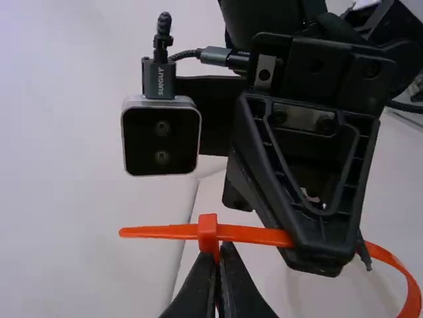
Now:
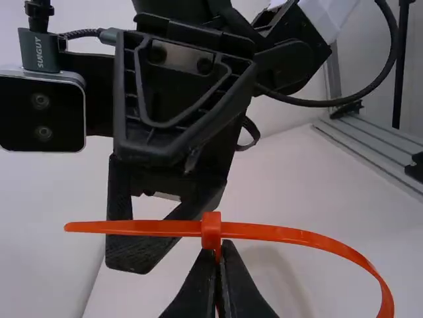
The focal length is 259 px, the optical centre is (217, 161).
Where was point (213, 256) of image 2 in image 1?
on the gripper
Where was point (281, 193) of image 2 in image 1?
hidden
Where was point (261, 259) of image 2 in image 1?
hidden
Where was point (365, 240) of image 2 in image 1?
out of view
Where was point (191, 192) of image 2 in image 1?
moved
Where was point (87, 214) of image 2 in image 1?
[166, 211]
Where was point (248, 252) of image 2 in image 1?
hidden
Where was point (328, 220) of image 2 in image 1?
[413, 215]
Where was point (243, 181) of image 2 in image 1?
hidden
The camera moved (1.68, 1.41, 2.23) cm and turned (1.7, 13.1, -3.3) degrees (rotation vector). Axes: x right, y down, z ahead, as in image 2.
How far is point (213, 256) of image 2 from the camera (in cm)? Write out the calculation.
Match in image 1: it moves with the camera, so can't triangulate
Depth by eye ~ 7.9 cm
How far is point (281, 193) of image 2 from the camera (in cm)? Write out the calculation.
Match in image 1: hidden, so can't triangulate
Depth by eye ~ 62.4 cm
